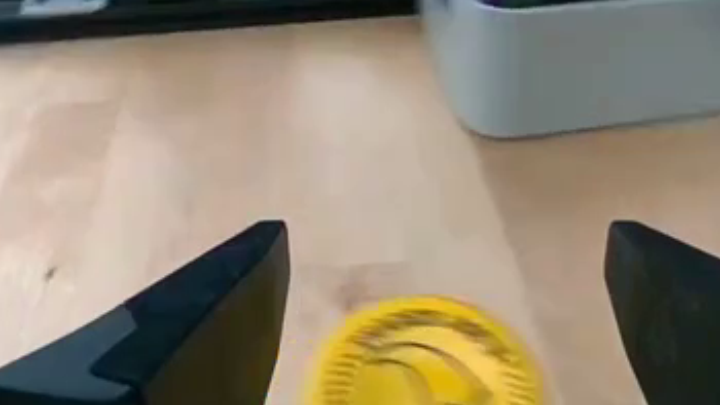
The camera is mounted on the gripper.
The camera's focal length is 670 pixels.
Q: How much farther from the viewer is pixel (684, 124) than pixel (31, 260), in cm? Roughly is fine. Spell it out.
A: Five centimetres
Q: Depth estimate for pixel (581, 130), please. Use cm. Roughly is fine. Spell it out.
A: Thirty-five centimetres
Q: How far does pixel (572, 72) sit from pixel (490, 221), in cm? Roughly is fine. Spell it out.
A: Eight centimetres
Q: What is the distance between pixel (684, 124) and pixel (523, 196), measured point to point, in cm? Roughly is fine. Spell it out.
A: Eleven centimetres
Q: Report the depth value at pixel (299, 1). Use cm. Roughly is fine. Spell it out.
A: Forty-two centimetres
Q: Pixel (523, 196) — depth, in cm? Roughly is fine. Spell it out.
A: Thirty-two centimetres
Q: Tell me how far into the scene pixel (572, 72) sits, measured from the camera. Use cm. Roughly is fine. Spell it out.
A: Thirty-one centimetres
